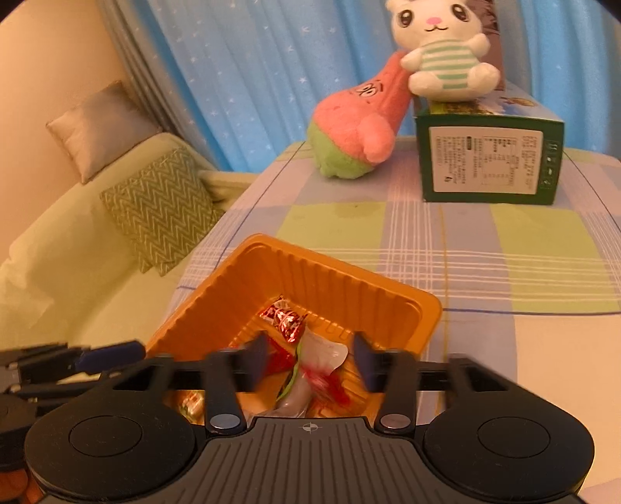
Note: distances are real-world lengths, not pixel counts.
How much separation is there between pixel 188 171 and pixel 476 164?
1.06 metres

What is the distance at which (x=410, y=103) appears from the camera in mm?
413

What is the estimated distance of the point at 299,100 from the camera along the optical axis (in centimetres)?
79.3

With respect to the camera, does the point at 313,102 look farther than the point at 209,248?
Yes

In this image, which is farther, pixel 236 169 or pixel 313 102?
pixel 236 169

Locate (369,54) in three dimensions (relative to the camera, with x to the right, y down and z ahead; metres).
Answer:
(0.153, -0.551, 0.585)

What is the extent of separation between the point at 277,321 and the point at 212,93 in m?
1.08

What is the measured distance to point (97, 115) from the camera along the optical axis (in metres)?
0.90

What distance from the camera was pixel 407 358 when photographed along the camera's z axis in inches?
3.50

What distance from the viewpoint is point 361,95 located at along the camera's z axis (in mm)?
406

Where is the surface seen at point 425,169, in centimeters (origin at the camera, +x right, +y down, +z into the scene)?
(14.9, -12.8, 34.0)

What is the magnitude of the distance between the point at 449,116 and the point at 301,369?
12.51 inches

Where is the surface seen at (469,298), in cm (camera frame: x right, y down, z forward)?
(15.9, 3.1, 25.8)

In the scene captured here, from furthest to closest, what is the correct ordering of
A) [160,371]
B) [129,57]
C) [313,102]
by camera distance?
[129,57] → [313,102] → [160,371]

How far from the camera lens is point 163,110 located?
1.12 meters

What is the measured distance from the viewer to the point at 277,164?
58.9 cm

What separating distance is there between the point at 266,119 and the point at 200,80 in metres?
0.35

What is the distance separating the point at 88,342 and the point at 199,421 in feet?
3.33

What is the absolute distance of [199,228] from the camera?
1.10 m

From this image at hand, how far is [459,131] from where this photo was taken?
0.939 feet

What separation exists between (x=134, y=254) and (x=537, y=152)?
130.6 cm

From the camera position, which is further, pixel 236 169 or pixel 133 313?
pixel 236 169

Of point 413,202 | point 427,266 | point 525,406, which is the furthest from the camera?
point 413,202
